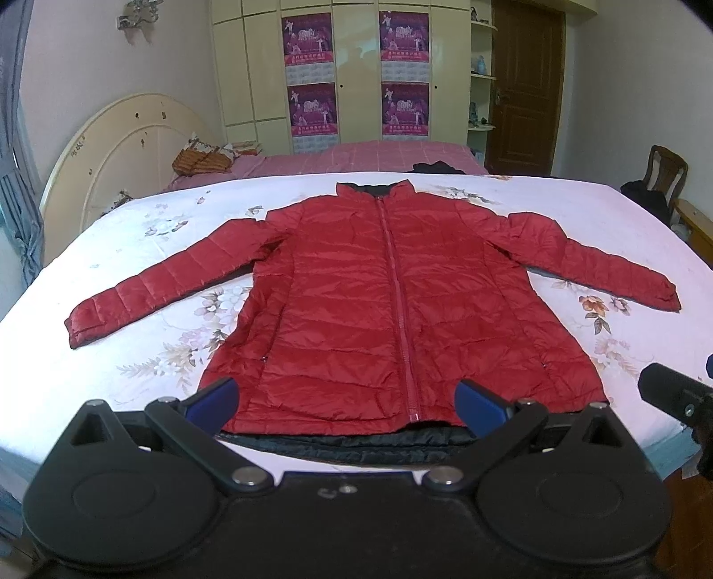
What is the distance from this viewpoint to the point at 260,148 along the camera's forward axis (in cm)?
241.6

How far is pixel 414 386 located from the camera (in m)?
0.301

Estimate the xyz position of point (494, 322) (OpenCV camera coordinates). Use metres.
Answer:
(0.184, 0.025, 0.388)

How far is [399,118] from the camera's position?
7.511 feet

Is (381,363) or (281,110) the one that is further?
(281,110)

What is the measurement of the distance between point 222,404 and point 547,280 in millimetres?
513

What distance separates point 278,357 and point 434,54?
2.595 m

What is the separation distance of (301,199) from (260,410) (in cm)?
56.0

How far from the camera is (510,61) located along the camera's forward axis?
84.45 inches

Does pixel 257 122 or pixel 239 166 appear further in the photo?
pixel 257 122

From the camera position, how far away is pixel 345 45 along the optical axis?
1.914m

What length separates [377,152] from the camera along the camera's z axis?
1.838 metres

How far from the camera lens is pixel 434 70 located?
79.37 inches

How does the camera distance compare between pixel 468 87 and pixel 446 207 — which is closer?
pixel 446 207

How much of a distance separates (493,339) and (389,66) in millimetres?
2467

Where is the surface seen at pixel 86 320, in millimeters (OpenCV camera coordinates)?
(-411, 29, 403)

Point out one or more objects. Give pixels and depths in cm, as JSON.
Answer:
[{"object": "floral bedsheet", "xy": [134, 356], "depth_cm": 37.6}, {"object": "red quilted jacket", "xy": [392, 303], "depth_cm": 41.0}, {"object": "pink bed", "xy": [357, 156], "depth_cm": 178.2}, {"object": "cream headboard", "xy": [120, 152], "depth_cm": 116.7}]

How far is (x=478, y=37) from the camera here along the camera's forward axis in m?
2.033
